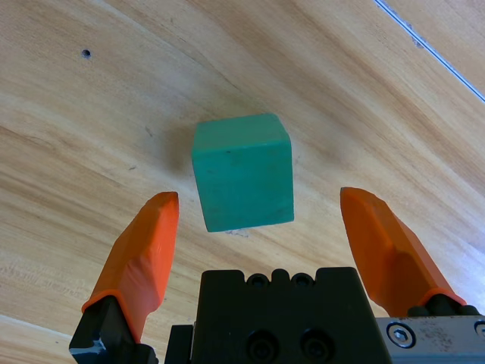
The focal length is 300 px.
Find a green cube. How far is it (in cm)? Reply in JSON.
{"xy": [241, 155], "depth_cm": 11.9}
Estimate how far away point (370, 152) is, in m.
0.165
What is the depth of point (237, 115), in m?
0.151
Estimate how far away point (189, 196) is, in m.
0.172
